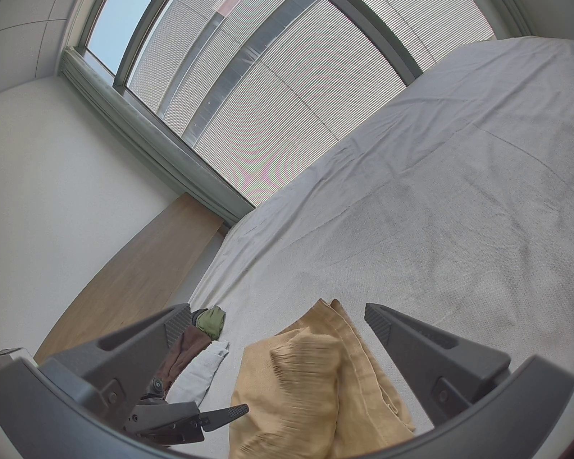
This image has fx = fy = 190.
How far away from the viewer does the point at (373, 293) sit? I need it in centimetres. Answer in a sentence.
The depth is 25.1 cm.
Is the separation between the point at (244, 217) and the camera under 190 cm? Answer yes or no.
yes
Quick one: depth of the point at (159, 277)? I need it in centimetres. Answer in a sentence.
I'd say 91.0 cm.
